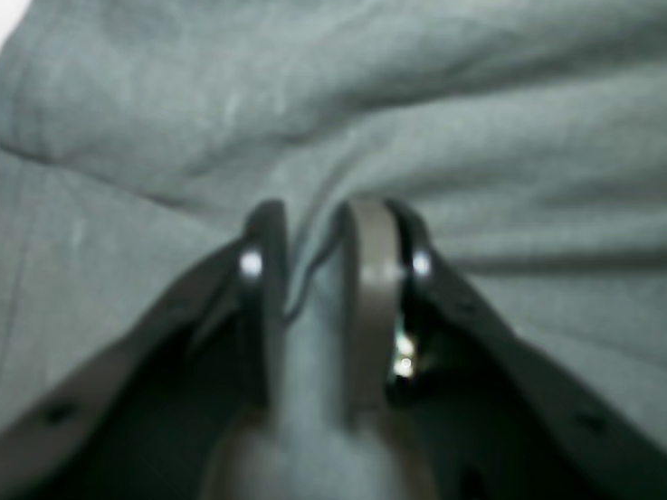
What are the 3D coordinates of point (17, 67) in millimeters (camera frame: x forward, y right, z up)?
(121, -79, 46)

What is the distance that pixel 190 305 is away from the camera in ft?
0.281

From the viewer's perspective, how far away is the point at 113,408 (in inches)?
2.44

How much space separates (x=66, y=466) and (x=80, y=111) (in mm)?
96

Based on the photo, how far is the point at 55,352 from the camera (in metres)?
0.128

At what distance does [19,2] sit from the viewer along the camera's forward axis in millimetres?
120

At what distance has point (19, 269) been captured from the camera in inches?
5.00

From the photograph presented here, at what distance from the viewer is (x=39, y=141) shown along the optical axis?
0.123m

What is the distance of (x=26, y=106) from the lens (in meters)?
0.122

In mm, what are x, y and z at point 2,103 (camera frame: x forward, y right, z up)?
(122, -83, 37)

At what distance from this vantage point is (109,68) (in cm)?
12.2

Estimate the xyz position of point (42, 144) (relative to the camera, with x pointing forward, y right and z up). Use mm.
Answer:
(124, -74, 27)

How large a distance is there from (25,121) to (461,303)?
0.114m

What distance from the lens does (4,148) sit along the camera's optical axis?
0.124 m
